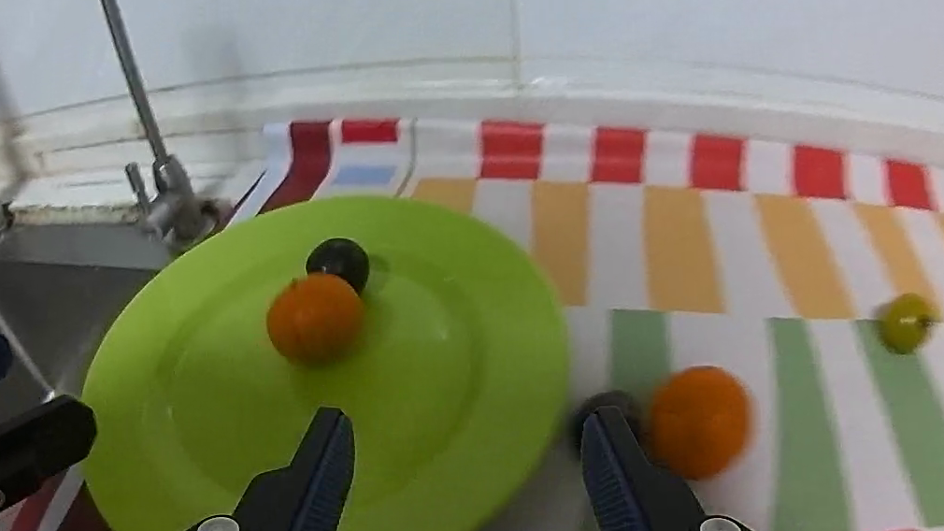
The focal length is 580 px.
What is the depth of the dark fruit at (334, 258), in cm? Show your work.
Actual span ≈ 3.0 cm
Opposite edges: (314, 249), (368, 273)
Span in the image = √((368 − 314)² + (273 − 249)²) = 59 px
Distance from the camera = focal length × actual span / span in the image = 580 × 3.0 / 59 = 29.5 cm
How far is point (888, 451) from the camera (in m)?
0.18
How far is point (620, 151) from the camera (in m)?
0.35
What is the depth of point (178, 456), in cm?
20.8
